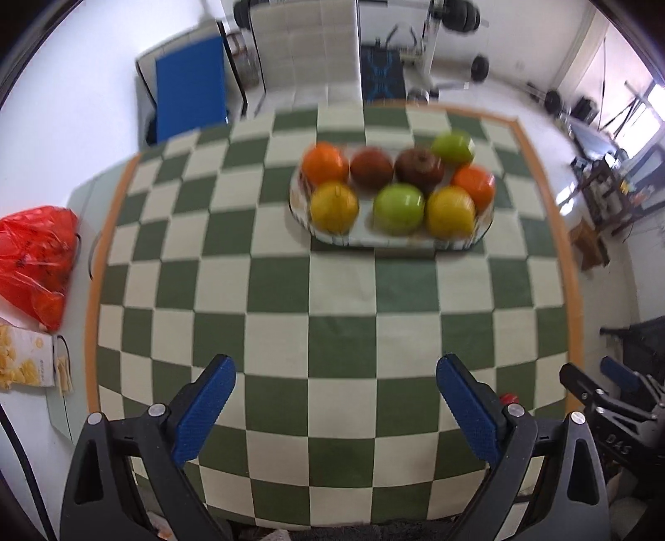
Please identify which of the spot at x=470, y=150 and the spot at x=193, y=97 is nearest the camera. The spot at x=470, y=150.
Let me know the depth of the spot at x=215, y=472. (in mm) Approximately 249 mm.
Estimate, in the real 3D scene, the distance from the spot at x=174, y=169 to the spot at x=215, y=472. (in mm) Approximately 503 mm.
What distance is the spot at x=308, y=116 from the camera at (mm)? Approximately 379 mm.
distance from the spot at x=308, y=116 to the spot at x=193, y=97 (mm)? Approximately 651 mm.
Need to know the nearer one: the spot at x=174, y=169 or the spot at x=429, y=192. The spot at x=429, y=192.
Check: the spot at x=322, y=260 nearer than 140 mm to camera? No.
